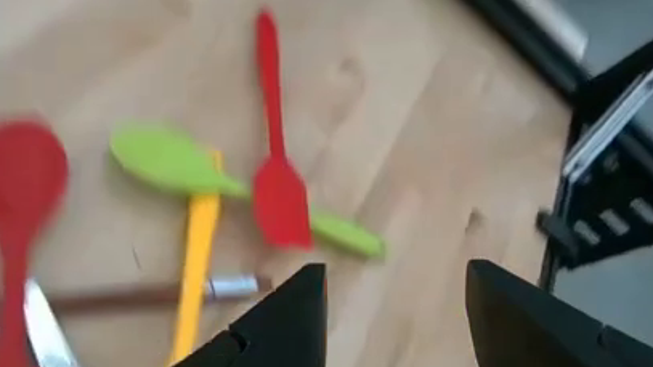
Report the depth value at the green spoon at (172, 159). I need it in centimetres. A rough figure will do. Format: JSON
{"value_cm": 30}
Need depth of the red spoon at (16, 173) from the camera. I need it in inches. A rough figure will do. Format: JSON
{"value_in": 10}
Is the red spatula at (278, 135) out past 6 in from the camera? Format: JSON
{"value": true}
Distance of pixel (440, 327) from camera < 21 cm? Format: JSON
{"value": false}
